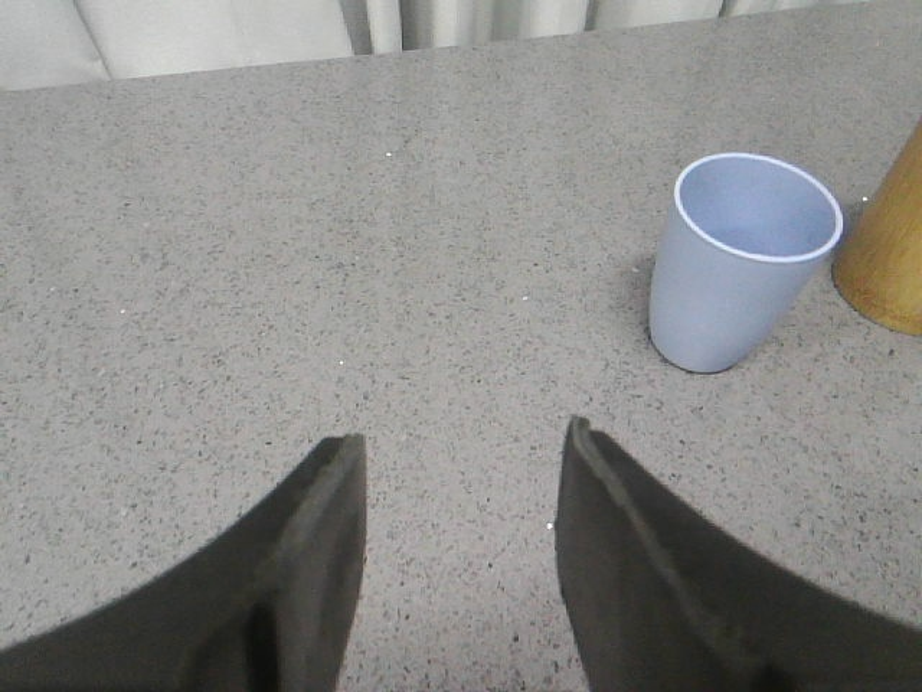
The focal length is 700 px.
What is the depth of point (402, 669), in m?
0.298
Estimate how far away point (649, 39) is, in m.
0.645
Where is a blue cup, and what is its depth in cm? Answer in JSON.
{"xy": [744, 263], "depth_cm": 31.5}
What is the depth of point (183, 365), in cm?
39.5
